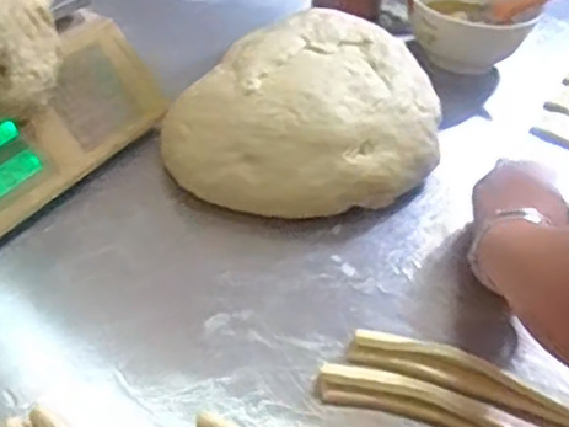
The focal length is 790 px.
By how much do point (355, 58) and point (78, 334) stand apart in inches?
13.46

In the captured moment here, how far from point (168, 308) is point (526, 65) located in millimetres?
541

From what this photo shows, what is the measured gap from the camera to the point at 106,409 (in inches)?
20.50

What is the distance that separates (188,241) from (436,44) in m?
0.373

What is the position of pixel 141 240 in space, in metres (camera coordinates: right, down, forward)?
(-0.115, 0.022, 0.643)

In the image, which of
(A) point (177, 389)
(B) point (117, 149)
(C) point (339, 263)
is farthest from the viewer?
(B) point (117, 149)

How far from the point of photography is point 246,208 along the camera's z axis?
2.180ft

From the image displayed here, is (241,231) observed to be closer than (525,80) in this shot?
Yes

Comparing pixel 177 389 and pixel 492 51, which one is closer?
pixel 177 389

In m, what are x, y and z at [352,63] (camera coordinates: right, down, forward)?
(0.061, -0.135, 0.708)

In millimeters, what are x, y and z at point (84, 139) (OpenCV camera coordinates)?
(-172, -63, 683)

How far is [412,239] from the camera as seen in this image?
67.0 cm

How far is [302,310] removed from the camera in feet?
1.975

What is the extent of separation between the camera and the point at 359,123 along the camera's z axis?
26.12 inches

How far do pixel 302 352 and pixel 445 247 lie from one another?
6.63 inches

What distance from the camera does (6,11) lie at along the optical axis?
0.589m

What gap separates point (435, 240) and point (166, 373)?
0.261 m

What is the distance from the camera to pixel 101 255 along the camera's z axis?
0.629m

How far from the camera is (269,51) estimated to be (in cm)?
69.7

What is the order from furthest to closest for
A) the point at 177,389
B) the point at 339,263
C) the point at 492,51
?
the point at 492,51 → the point at 339,263 → the point at 177,389

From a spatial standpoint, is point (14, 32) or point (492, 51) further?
point (492, 51)

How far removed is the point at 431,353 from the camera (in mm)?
563

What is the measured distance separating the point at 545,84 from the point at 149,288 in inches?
20.67
